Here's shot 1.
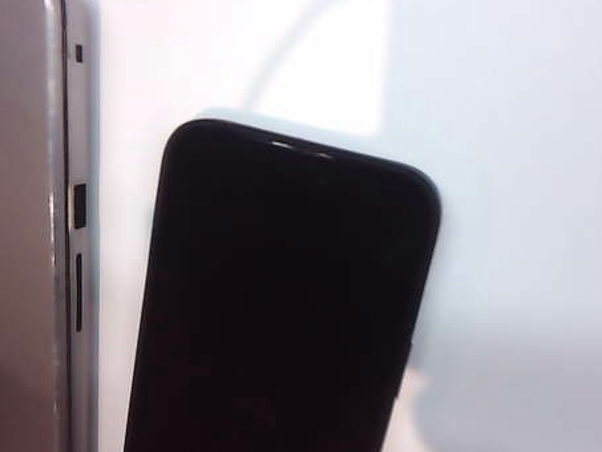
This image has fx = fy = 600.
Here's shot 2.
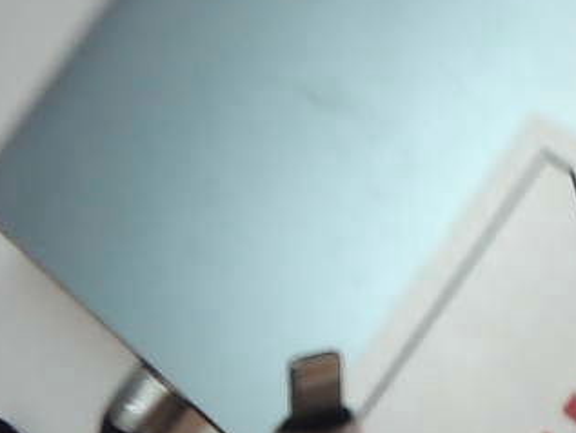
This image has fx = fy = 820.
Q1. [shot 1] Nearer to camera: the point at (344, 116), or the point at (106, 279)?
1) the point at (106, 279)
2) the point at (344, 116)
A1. 2)

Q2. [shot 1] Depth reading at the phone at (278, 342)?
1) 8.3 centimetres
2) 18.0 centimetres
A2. 2)

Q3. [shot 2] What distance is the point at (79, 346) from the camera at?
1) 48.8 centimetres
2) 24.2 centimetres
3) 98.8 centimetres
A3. 2)

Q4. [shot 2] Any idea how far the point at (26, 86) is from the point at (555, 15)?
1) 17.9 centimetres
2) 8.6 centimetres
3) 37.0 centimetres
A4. 1)

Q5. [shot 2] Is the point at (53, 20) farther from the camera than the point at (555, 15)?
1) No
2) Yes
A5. 2)

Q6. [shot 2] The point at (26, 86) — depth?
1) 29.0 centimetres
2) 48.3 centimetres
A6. 1)

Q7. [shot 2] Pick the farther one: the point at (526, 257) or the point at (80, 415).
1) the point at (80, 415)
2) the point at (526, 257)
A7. 1)

